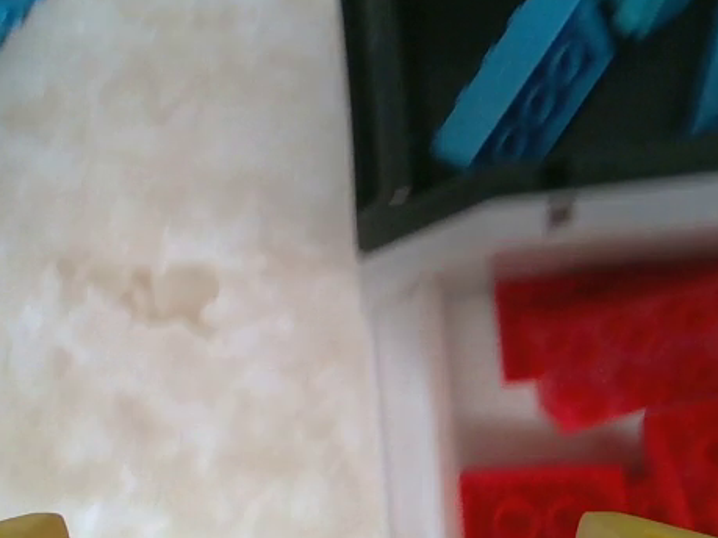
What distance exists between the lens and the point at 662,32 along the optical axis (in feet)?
0.748

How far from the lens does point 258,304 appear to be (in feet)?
0.783

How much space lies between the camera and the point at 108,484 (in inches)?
9.30

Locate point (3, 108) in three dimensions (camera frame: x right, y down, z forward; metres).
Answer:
(-0.163, -0.074, 0.276)

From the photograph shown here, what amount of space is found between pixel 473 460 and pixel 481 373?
0.101 feet

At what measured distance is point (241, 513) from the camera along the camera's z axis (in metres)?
0.225

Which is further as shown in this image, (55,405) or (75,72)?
(75,72)

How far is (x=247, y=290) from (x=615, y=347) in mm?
134

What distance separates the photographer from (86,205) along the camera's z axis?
259mm

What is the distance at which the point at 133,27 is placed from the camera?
27.0 cm

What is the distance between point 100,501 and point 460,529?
145mm

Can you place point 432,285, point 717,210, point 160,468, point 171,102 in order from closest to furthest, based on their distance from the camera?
point 717,210
point 432,285
point 160,468
point 171,102

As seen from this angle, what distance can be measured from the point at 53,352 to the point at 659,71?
0.257 meters

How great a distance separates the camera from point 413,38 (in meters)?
0.243

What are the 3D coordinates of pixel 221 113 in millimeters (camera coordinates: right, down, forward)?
(-57, -64, 256)

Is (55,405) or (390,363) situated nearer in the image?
(390,363)

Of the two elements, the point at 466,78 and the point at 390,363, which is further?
the point at 466,78

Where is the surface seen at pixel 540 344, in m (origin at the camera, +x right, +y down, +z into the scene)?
(0.050, 0.021, 0.174)

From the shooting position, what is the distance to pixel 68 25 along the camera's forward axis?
0.277 meters

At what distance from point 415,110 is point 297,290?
0.080 m

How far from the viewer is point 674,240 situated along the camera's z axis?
0.153m

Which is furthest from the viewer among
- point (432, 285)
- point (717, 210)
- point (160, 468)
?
point (160, 468)

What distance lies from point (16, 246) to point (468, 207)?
0.208 m
